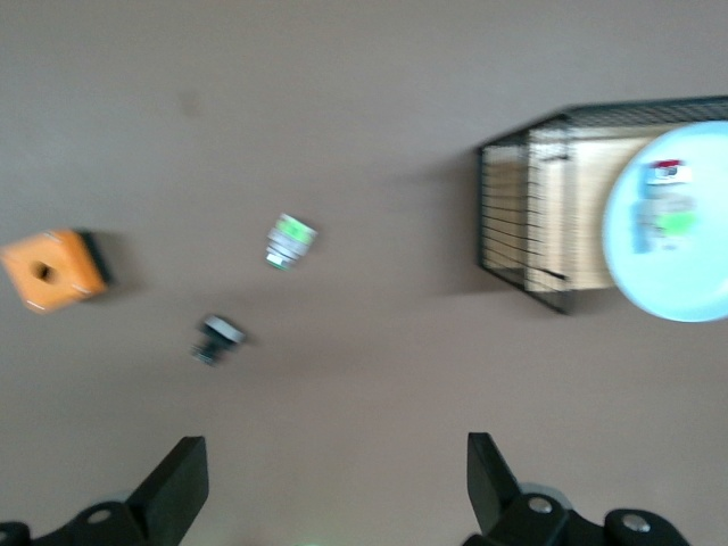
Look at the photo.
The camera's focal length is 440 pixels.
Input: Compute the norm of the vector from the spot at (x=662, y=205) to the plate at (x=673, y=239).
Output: Roughly 3.6 centimetres
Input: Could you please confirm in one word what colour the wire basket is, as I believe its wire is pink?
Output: Black
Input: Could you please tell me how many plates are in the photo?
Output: There is one plate.
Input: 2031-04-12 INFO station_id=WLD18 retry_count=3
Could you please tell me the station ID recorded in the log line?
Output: The station ID is WLD18.
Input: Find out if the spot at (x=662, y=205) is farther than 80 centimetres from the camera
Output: No
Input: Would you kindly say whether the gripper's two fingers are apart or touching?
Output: The gripper's two fingers are apart.
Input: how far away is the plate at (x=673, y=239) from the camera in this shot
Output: Roughly 41.9 centimetres
